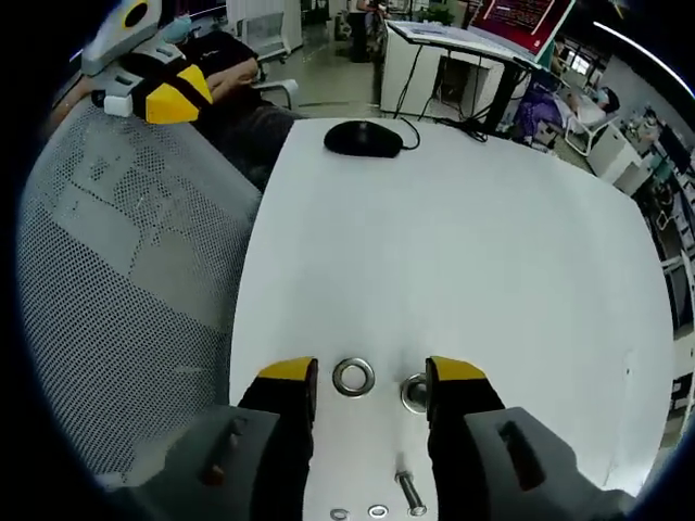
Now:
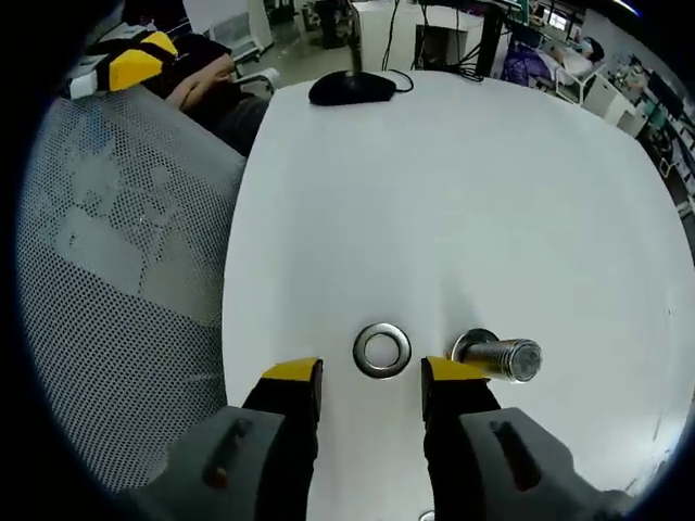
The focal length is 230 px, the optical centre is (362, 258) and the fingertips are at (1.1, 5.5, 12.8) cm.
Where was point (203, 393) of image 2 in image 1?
[190, 384]
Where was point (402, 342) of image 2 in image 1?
[369, 372]
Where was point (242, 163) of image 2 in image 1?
[259, 197]
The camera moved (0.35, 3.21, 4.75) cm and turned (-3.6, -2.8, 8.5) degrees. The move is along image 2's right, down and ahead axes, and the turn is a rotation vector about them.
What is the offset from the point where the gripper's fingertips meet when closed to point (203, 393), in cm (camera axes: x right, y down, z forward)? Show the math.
Same point in image 1: (190, 384)
Lens distortion: too large to triangulate
Depth by eye ~ 14.2 cm
Right of the camera ~ -14.4 cm
Down from the camera ~ 12.2 cm
From the fingertips = (right, down, depth) - fingertips = (-14.4, 12.2, 14.2) - (1.1, 5.5, 12.8) = (-15.5, 6.7, 1.4) cm
Is that point where the fingertips would close? no
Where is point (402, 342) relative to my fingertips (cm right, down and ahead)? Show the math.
Same point in image 1: (369, 372)
Lens distortion: too large to triangulate
Depth by eye ~ 13.9 cm
Right of the camera ~ 2.6 cm
Down from the camera ~ 5.4 cm
From the fingertips = (right, down, depth) - fingertips = (2.6, 5.4, 13.9) - (1.1, 5.5, 12.8) = (1.5, -0.1, 1.1) cm
Is that point where the fingertips would close? maybe
